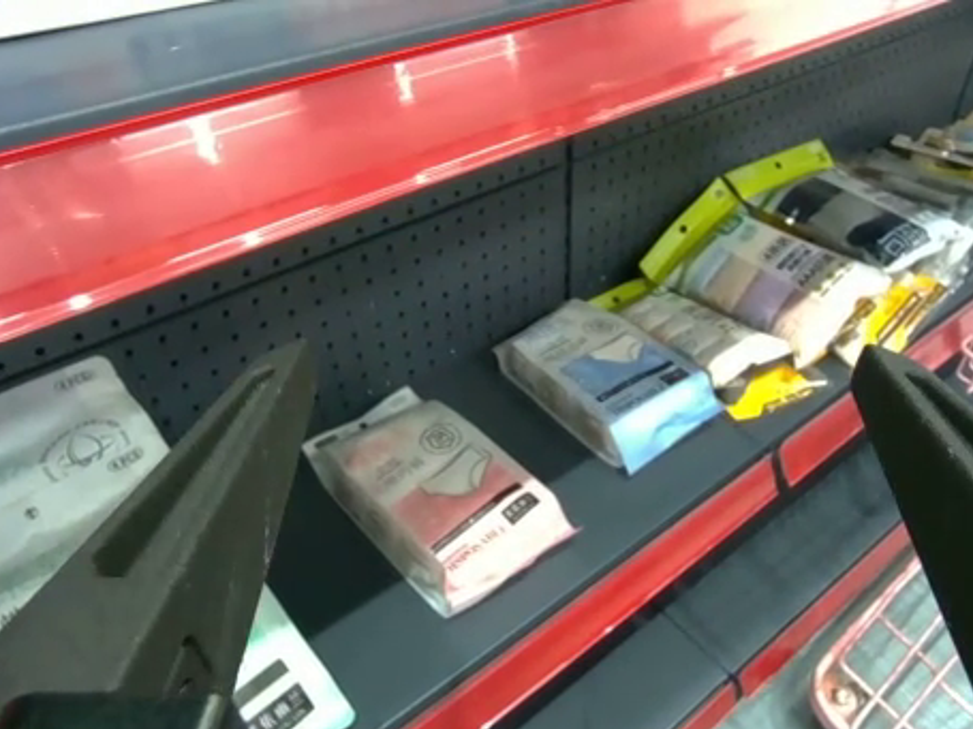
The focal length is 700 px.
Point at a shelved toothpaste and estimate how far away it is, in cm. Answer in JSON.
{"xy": [619, 388], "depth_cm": 60.1}
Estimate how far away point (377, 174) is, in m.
0.197
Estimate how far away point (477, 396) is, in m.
0.663
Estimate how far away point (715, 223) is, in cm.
75.9
